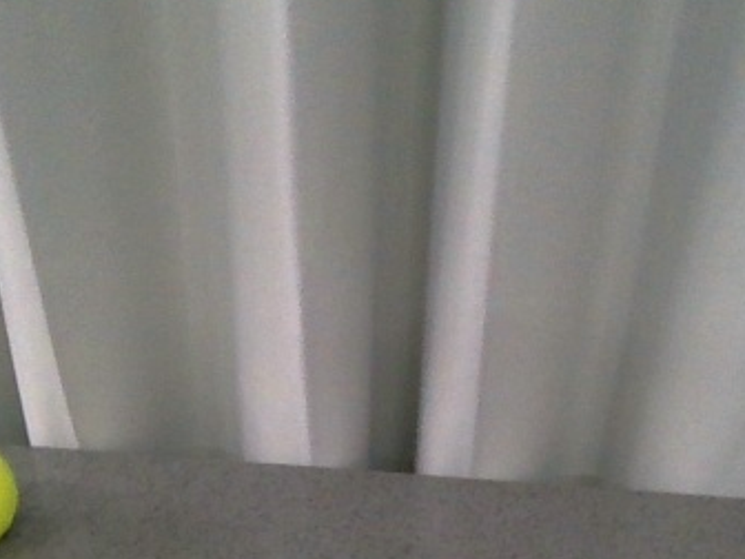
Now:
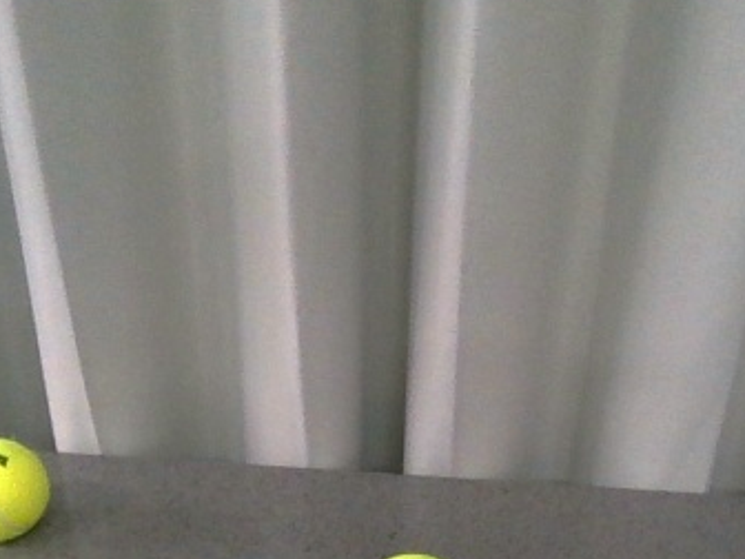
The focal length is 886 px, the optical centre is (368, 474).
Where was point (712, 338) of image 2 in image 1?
out of view
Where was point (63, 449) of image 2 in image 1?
[36, 442]
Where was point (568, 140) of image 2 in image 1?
[617, 98]
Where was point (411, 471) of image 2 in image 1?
[426, 470]
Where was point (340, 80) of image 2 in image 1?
[353, 23]
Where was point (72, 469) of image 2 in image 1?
[46, 466]
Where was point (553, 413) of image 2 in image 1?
[585, 408]
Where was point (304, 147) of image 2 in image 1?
[311, 103]
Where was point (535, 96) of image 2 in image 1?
[582, 44]
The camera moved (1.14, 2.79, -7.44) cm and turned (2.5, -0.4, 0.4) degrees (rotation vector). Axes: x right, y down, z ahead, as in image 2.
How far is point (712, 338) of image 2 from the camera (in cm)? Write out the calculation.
Match in image 1: out of view, so can't triangulate
Depth by eye ≈ 61.5 cm
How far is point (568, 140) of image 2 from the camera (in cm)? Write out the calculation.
Match in image 1: (617, 98)
Lens distortion: small
Corrected for the turn = (617, 98) rotated by (-2.5, 0.4, -0.4) degrees = (617, 140)
Shift in x = 617 - 568 = 49 px
Pixels from centre = 617 - 368 = 249 px
Depth = (focal length * move right - pixels from centre * move ahead) / shift = (886 * 1.14 - 249 * (-7.44)) / 49 = (1010.04 - (-1852.56)) / 49 = 2862.6 / 49 = 58.4 cm
